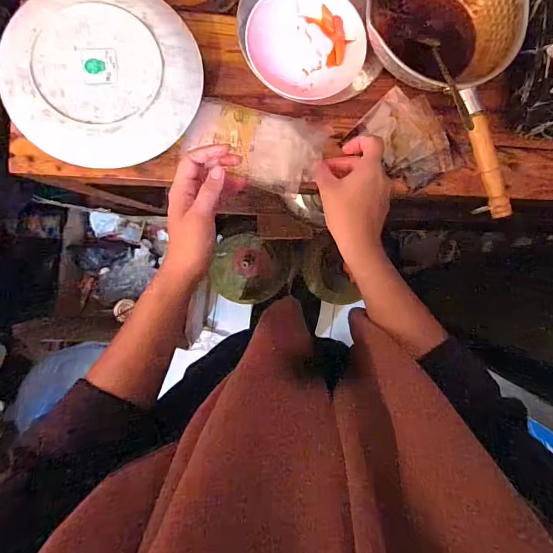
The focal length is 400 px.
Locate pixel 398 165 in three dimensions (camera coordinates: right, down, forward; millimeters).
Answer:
(149, -135, 455)

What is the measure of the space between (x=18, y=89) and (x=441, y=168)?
0.459 metres

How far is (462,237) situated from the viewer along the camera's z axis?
731 millimetres

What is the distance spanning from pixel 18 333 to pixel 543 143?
1.356 m

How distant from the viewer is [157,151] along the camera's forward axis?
0.433 m

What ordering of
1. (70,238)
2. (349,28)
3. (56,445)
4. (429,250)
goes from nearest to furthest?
(56,445), (349,28), (429,250), (70,238)

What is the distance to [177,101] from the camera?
40.9 centimetres

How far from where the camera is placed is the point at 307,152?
0.446m

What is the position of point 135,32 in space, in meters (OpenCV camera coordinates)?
(-0.142, -0.249, 0.394)

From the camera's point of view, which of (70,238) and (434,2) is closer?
(434,2)

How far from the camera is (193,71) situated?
16.35 inches

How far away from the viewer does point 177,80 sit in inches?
16.08

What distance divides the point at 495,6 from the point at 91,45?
0.462 meters

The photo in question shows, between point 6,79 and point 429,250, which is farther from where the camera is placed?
point 429,250

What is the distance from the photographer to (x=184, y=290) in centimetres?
39.7

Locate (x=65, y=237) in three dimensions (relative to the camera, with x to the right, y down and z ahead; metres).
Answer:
(-0.628, -0.131, 1.287)

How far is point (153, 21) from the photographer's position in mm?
401

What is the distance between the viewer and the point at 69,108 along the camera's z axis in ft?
1.333

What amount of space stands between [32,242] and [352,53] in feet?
3.641

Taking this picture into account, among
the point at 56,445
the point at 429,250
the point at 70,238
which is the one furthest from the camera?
the point at 70,238

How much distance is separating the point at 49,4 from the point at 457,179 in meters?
0.485

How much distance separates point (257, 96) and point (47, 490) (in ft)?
1.398
